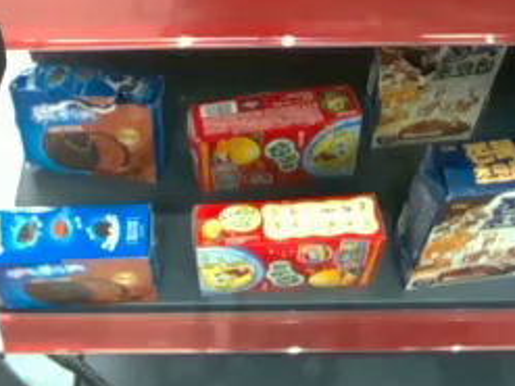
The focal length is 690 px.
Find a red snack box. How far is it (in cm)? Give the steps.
Position in the image: (272, 243)
Endpoints: (197, 250), (384, 239)
Apparent span = √((384 − 197)² + (250 − 239)²) = 187 px
True span ≈ 14.3 cm
Depth = focal length × true span ÷ apparent span = 690 × 14.3 ÷ 187 = 52.8 cm
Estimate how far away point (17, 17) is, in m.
0.263
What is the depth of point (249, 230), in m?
0.533
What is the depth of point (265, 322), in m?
0.571
